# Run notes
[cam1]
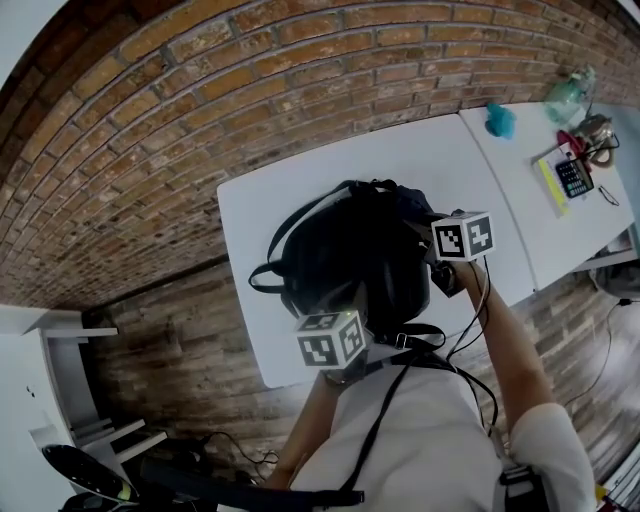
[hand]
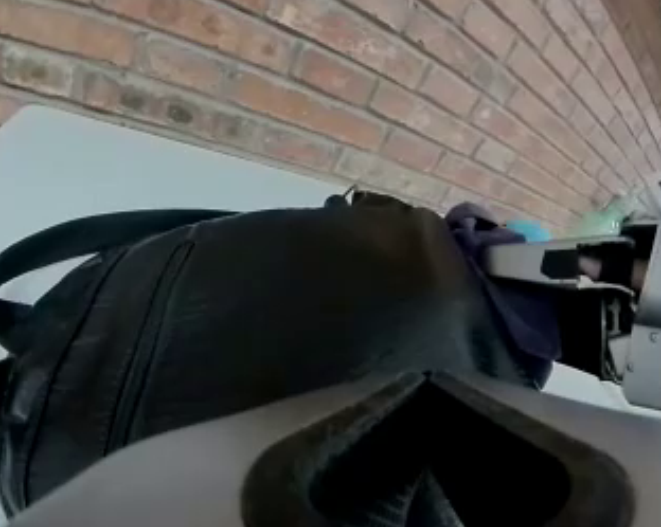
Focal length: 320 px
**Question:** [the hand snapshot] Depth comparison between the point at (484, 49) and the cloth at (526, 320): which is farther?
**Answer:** the point at (484, 49)

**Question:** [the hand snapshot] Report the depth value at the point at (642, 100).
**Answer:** about 506 millimeters

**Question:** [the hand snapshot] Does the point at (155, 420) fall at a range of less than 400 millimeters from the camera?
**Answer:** yep

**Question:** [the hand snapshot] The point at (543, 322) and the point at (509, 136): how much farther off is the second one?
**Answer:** about 332 millimeters

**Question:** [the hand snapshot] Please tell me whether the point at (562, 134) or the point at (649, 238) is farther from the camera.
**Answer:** the point at (562, 134)

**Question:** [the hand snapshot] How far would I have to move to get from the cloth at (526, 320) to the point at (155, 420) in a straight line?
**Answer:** about 228 millimeters

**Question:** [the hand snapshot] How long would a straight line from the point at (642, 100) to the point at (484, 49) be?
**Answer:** about 592 millimeters

